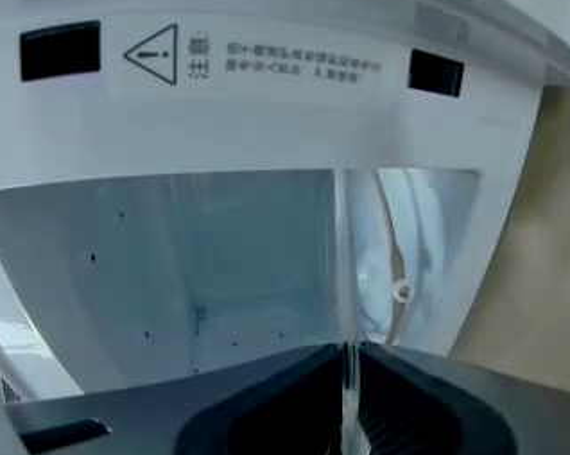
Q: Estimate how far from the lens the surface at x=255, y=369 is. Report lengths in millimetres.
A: Around 89mm.
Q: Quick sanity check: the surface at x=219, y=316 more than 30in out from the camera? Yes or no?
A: No.
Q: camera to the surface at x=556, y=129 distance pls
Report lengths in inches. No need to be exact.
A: Around 4in.
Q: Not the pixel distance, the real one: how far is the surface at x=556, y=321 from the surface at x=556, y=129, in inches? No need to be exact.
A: Around 4in.
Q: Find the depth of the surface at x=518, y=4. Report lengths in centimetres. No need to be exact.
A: Around 3cm.
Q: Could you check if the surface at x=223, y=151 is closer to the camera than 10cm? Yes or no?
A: Yes.
